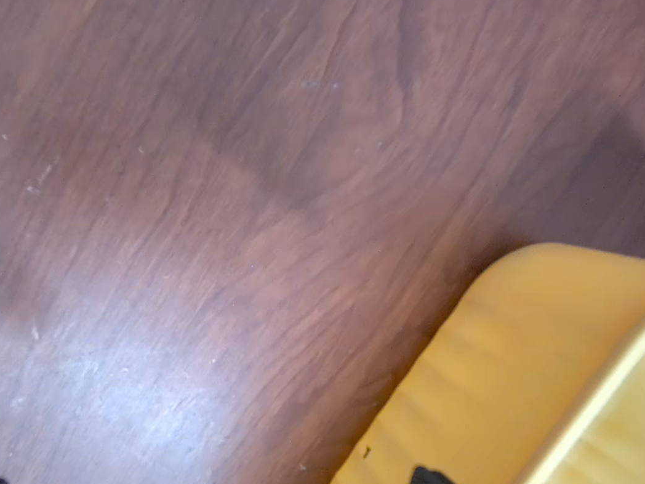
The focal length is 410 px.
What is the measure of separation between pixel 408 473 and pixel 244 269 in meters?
0.101

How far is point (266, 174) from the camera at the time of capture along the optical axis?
136 millimetres

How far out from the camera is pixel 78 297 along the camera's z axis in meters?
0.114

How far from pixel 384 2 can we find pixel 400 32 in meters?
0.011

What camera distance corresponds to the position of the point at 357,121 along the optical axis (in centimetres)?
14.9

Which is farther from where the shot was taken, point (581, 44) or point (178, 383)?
point (581, 44)

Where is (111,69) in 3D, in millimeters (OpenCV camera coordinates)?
(-58, -44, 103)

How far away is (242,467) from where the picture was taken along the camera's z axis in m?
0.166

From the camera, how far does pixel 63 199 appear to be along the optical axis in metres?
0.105

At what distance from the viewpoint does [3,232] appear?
0.099m

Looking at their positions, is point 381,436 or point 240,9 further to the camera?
point 381,436

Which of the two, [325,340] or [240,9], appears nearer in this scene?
[240,9]

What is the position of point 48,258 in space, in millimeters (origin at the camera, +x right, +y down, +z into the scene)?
(-81, 5, 107)

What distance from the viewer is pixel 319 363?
0.170 meters

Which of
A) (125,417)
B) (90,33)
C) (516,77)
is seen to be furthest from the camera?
(516,77)

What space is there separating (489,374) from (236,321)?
9.6 centimetres

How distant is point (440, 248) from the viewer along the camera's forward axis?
0.606 ft

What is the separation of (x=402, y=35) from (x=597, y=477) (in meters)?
0.248

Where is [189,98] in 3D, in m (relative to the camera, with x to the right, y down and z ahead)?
(-0.039, -0.040, 0.117)

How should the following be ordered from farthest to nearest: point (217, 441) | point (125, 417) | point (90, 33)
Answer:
point (217, 441)
point (125, 417)
point (90, 33)

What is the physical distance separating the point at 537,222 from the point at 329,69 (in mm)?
121

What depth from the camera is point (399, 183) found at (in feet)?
0.541

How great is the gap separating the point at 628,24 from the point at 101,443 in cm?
25.3
